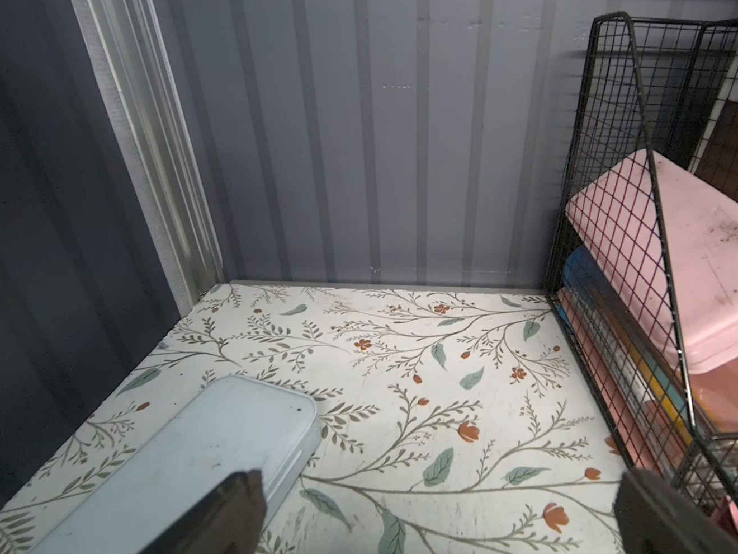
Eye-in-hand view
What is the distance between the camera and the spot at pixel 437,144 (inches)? About 15.1 inches
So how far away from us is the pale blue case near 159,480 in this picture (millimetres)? About 237 millimetres
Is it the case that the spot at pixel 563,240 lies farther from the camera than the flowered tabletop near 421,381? Yes
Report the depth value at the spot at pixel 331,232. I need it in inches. About 18.0 inches
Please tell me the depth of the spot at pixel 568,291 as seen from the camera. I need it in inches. About 13.8 inches
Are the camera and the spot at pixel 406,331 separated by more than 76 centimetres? No
